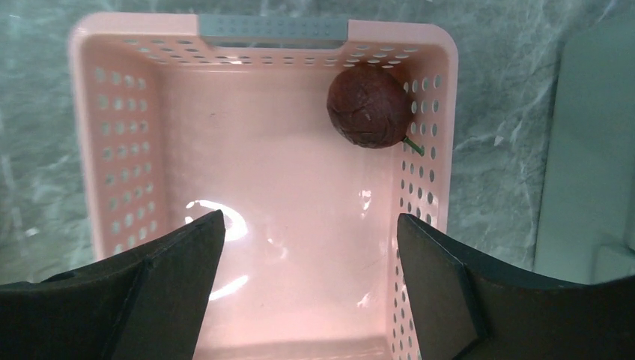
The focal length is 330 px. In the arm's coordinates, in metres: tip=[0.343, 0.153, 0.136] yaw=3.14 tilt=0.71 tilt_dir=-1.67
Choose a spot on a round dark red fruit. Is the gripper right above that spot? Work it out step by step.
Round dark red fruit: pixel (369, 101)
Spot straight below the gripper: (304, 176)
Gap right in the picture ~ 0.042 m
Gap up in the picture ~ 0.057 m
Picture right, in the arm's axes = (cos(yaw), sin(yaw)) = (cos(3.14), sin(3.14)) = (-1.000, 0.002)
Picture up, in the arm's axes = (-sin(yaw), cos(yaw)) = (-0.002, -1.000)
Move = gap right * picture right + gap up * picture up = 0.042 * (-1.000, 0.002) + 0.057 * (-0.002, -1.000) = (-0.042, -0.057) m
Goal = tip + move = (0.343, 0.153) + (-0.042, -0.057) = (0.301, 0.096) m
Length of the move = sqrt((-0.042)**2 + (-0.057)**2) = 0.071 m
Lined up (within 0.02 m)? 0.071 >= 0.02, so no
